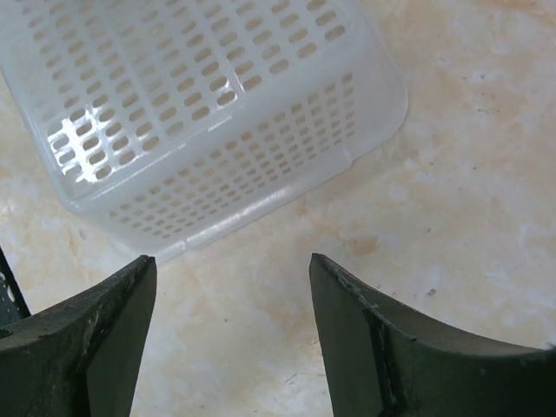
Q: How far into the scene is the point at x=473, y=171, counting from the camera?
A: approximately 11 inches
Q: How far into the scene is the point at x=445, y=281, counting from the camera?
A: approximately 11 inches
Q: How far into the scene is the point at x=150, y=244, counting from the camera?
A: approximately 11 inches
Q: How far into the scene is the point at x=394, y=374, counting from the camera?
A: approximately 3 inches
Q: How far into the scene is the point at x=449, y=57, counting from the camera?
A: approximately 11 inches
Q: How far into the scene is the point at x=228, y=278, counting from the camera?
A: approximately 12 inches
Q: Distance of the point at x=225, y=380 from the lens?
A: approximately 11 inches
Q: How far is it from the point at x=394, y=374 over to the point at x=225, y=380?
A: approximately 10 inches
